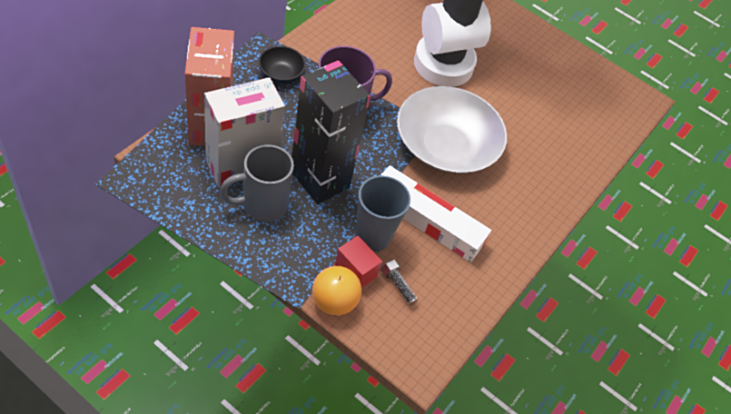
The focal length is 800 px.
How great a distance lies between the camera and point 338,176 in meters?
1.203

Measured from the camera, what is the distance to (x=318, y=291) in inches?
42.97

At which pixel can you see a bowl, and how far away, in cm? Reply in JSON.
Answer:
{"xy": [451, 129], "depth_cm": 135.6}

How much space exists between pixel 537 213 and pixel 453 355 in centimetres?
30.0

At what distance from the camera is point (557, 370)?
2.160 meters

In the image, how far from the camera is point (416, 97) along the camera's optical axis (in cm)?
134.0

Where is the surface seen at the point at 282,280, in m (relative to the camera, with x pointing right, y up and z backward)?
(-0.119, -0.105, -1.146)

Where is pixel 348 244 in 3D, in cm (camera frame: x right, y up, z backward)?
(-2.5, -5.4, -114.5)

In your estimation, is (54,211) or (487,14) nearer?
(487,14)

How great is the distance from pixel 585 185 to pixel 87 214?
1180 mm

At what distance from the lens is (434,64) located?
1.397 meters

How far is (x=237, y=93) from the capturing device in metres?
1.132

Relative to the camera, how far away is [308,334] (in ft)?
6.927

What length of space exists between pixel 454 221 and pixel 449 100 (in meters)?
0.262

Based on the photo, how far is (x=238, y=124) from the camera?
111.9 centimetres

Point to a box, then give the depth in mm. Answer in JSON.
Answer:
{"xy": [442, 220], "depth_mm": 1200}

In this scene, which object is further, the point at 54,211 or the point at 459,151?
the point at 54,211

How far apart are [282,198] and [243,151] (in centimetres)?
9.1
